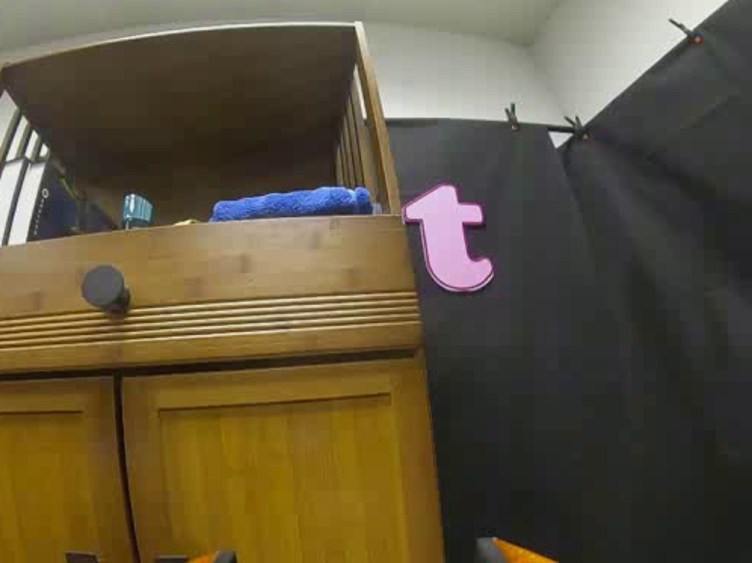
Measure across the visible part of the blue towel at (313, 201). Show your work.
Physical span ≈ 16.3 cm
Edge pixels: (214, 207), (371, 198)
Span in pixels = √((371 − 214)² + (207 − 198)²) = 157 px
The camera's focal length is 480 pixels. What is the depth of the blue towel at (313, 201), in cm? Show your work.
Distance = focal length × physical span / span in pixels = 480 × 16.3 / 157 = 49.8 cm
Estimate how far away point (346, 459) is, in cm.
39.7
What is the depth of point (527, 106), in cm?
171.3
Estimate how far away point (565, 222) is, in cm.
106.0
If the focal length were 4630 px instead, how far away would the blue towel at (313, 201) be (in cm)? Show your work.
Distance = focal length × physical span / span in pixels = 4630 × 16.3 / 157 = 480.7 cm
